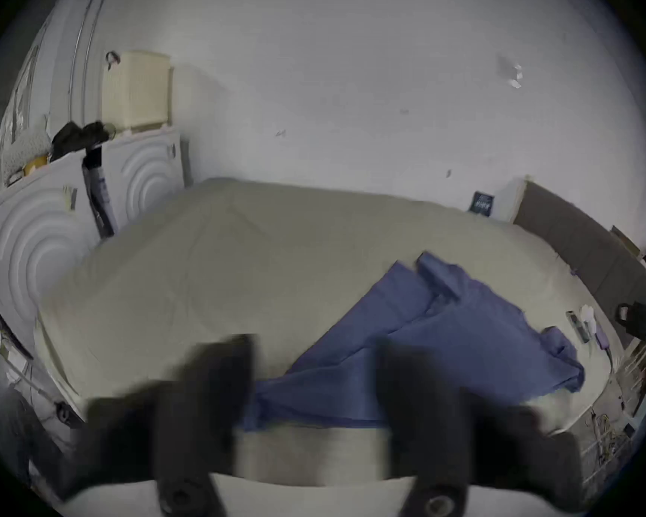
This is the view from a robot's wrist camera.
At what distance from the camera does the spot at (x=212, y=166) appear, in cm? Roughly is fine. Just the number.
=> 111
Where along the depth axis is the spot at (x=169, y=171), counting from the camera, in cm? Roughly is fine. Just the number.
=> 88
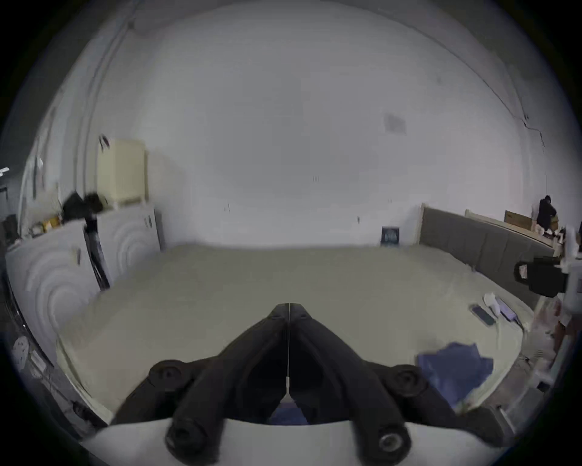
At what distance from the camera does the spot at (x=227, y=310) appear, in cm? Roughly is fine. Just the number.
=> 52
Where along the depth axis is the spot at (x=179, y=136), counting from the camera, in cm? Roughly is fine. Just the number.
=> 101
